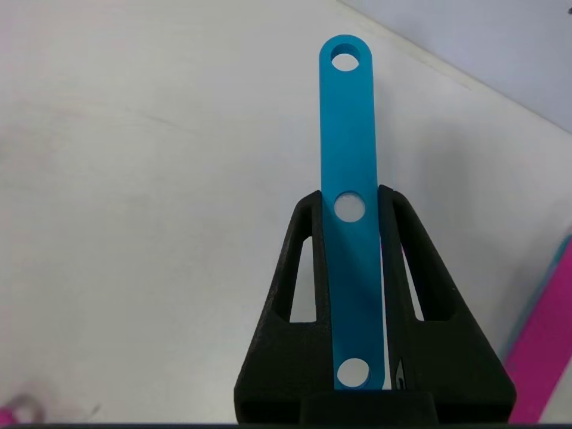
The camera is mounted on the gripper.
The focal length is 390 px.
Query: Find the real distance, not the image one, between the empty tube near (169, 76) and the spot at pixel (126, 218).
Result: The camera can't see the empty tube from here.
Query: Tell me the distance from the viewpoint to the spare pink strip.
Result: 145 millimetres
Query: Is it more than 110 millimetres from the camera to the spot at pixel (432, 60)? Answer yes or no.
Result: yes
